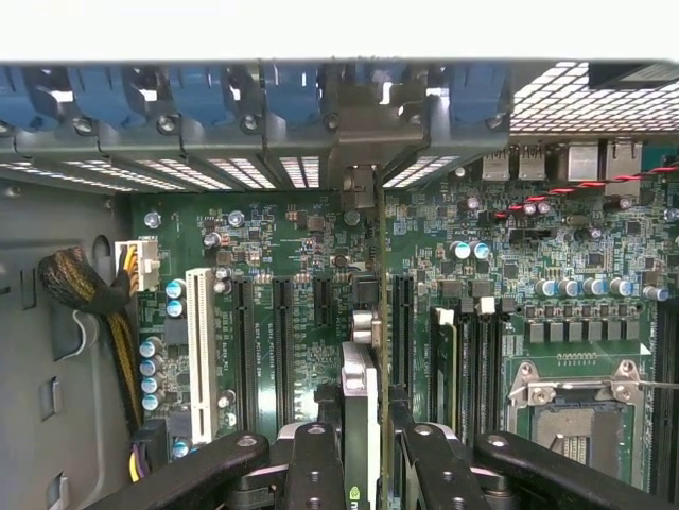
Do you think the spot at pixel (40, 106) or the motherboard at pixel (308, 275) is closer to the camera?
The spot at pixel (40, 106) is nearer.

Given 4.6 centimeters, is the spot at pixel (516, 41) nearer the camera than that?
nope

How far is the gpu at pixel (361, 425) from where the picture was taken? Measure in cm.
Its depth is about 14.0 centimeters.

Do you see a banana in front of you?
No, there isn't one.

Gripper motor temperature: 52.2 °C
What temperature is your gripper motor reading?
52.2 °C

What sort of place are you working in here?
I'm working inside an open computer case.

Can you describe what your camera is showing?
Black gripper fingers are at an upright circuit card above a green circuit board, with slots, capacitors and a bundle of cables around it inside a metal case.

